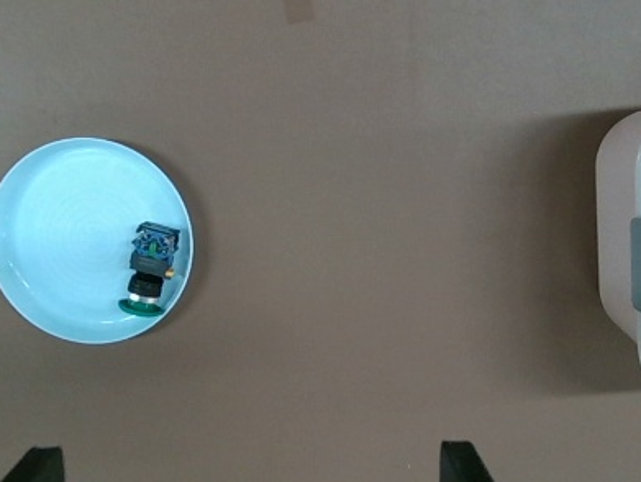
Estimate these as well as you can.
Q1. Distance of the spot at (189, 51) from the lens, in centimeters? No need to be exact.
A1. I'd say 54cm.

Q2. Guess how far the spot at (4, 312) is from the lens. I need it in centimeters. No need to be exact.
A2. The spot at (4, 312) sits about 58cm away.

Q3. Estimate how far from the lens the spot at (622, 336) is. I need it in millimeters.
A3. Maybe 585mm.

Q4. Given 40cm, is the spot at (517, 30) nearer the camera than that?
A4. no

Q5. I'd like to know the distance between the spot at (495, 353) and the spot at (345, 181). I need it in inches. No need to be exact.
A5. It comes to 8in.

